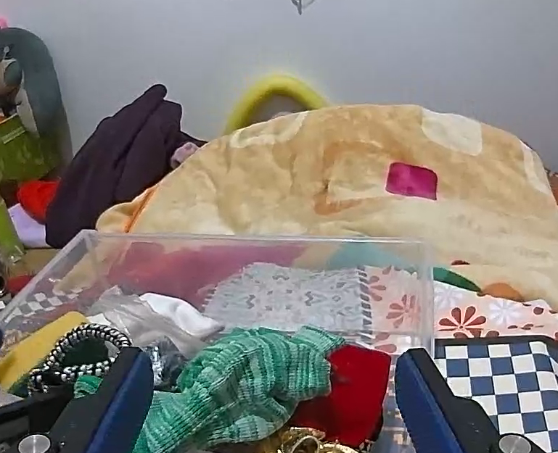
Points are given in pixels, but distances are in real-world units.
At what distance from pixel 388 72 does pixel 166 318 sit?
1399 mm

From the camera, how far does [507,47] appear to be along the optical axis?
1.30 metres

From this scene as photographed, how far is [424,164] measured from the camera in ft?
2.38

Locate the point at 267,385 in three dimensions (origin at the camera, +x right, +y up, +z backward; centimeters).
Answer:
(-0.4, -5.9, -15.9)

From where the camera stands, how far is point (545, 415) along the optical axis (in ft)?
0.69

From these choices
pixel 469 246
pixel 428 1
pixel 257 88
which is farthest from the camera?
pixel 257 88

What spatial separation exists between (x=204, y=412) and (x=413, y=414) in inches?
3.23

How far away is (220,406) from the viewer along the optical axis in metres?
0.16

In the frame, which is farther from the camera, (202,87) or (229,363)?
(202,87)

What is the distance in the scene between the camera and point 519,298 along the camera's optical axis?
42.4 cm

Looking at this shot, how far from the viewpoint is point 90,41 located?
1537mm

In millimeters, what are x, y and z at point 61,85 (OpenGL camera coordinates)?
(-896, 596, -1644)

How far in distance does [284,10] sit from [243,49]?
20.1cm

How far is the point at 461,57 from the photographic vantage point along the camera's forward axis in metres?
1.36

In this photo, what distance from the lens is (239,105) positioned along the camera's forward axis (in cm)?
156.9

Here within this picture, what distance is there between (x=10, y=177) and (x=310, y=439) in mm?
1673

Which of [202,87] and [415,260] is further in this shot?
[202,87]

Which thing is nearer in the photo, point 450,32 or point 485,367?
point 485,367

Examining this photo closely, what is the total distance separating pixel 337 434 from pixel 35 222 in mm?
1141

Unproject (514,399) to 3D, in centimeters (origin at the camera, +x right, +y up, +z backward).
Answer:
(14.2, -10.1, -22.8)

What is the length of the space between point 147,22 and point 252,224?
1.15 metres

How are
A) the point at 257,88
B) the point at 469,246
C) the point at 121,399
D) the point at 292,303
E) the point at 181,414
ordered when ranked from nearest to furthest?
the point at 121,399 → the point at 181,414 → the point at 292,303 → the point at 469,246 → the point at 257,88

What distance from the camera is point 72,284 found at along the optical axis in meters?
0.31
